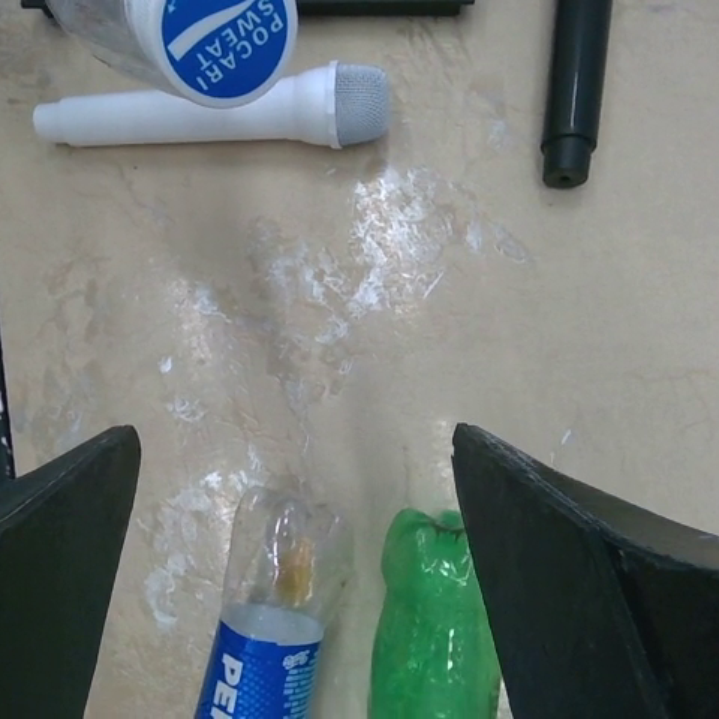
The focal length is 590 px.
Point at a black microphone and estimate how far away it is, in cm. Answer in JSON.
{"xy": [581, 23], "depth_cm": 34.2}
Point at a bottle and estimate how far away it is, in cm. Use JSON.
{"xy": [292, 550], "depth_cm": 28.1}
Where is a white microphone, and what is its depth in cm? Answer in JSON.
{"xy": [336, 105], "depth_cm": 33.8}
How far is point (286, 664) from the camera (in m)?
0.27
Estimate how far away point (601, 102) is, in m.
0.34
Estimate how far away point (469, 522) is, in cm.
13.5
